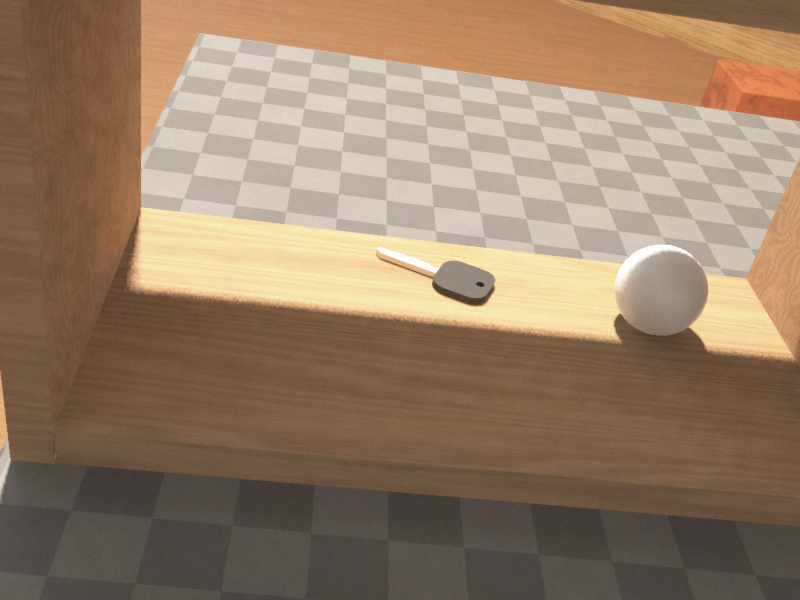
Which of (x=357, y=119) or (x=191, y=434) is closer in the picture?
(x=191, y=434)

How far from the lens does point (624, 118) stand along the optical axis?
678mm

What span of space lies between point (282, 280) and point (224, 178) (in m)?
0.123

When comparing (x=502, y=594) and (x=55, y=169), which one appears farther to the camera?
(x=502, y=594)

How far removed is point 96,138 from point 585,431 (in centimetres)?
21.5

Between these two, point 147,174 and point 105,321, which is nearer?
point 105,321

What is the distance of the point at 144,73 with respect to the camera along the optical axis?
2513 millimetres

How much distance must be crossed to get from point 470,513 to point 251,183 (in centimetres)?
24.9

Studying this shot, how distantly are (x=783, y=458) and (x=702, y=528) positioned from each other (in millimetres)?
48

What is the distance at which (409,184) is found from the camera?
0.541 m

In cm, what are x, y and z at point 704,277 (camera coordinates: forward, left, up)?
(40.7, -13.4, 1.0)

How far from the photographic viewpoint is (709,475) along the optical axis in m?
0.353

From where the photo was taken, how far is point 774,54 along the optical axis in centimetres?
333.0

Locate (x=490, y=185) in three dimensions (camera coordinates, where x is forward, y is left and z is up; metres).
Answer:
(0.556, -0.054, 0.069)

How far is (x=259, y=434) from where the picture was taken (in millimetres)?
333

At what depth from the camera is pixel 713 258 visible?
0.526m

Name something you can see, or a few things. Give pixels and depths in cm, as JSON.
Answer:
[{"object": "key", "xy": [449, 277], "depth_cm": 43.1}]

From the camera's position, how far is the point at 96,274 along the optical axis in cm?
36.1
